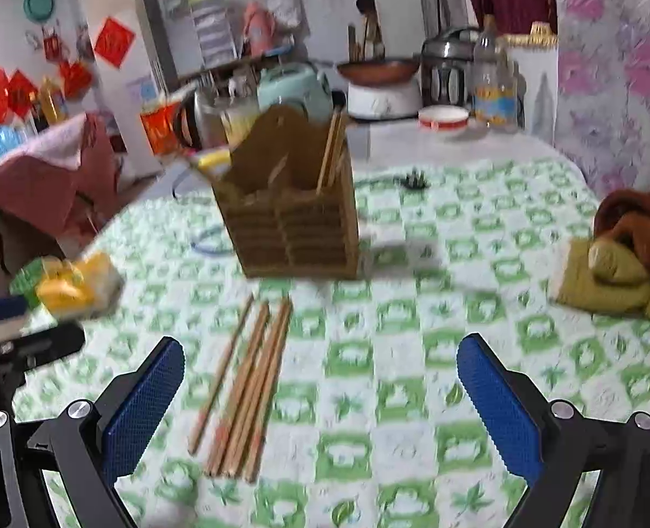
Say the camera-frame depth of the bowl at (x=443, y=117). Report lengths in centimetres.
67.1
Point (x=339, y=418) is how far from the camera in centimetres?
25.7
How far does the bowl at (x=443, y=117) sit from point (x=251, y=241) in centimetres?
54.7
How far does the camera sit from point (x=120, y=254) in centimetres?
53.3
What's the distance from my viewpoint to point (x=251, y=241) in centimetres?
38.1
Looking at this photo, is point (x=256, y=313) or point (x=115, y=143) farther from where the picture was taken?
point (x=115, y=143)
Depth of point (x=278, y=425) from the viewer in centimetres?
26.0
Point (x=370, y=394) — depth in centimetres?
26.9
